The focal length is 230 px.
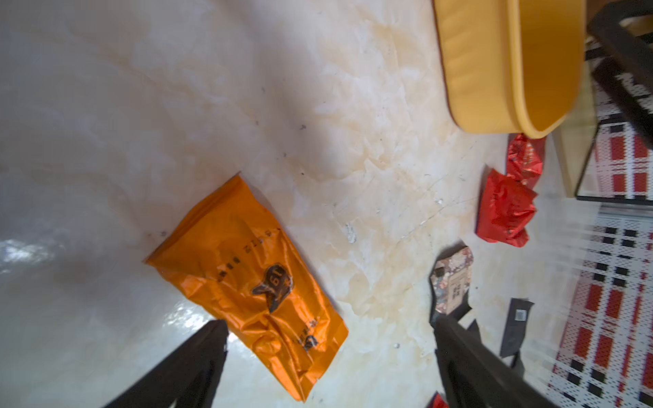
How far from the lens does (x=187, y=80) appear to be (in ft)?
0.388

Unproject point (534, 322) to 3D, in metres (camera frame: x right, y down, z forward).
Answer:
(0.395, 0.211, 0.433)

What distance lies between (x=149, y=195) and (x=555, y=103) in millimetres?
376

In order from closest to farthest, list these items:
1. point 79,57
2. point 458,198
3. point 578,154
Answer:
point 79,57 < point 458,198 < point 578,154

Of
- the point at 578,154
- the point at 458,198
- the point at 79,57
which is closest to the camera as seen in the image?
the point at 79,57

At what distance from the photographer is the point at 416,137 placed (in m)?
0.213

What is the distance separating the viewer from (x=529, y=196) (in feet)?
0.815

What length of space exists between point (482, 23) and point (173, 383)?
10.48 inches

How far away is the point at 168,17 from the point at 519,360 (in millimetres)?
614

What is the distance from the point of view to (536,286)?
42.1cm

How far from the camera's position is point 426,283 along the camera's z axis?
24.2 centimetres

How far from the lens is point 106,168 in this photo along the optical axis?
4.16 inches

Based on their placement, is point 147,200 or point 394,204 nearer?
point 147,200

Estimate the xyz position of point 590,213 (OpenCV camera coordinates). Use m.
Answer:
(0.679, 0.022, 0.582)

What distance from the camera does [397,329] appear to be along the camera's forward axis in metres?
0.225

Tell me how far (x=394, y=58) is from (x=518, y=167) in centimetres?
24.3

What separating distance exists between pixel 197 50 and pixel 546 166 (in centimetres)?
52.1

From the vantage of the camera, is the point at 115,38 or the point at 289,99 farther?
the point at 289,99

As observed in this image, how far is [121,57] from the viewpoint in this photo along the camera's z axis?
0.343 feet

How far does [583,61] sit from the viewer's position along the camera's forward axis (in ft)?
0.789

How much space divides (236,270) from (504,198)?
29.4 centimetres

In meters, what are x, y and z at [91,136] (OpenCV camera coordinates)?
(-0.104, -0.028, 0.102)
